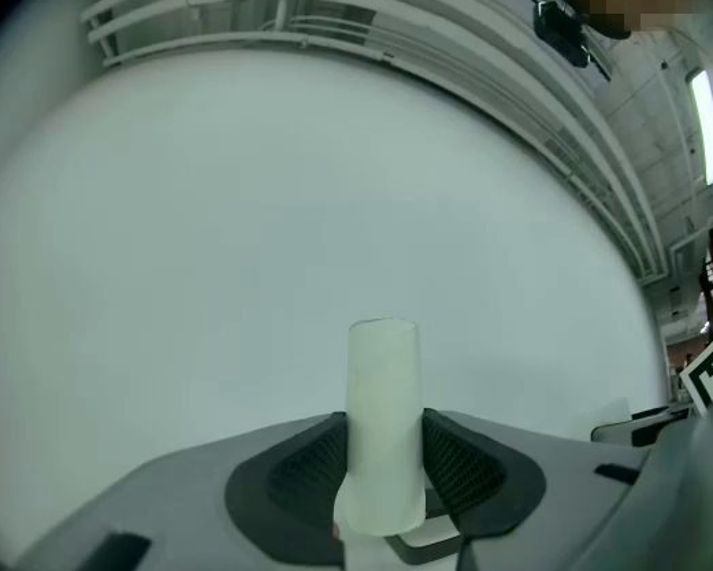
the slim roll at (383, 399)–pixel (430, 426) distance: 2 cm
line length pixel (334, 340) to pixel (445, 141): 60 cm
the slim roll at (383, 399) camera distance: 7 cm
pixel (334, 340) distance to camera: 23 cm
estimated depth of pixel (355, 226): 30 cm
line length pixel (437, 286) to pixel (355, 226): 15 cm
